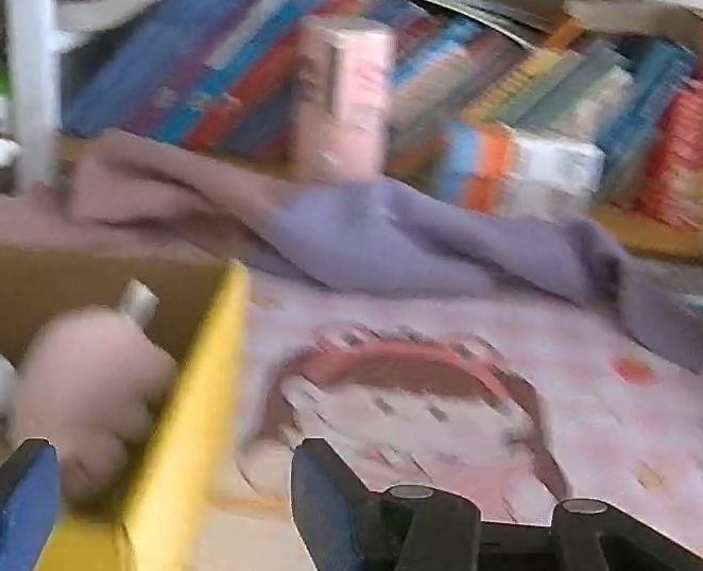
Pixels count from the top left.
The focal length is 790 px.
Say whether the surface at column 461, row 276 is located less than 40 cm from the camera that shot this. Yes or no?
no

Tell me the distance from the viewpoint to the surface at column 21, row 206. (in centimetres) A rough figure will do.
65

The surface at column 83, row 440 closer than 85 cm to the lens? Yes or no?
yes

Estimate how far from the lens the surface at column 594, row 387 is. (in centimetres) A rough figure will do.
58

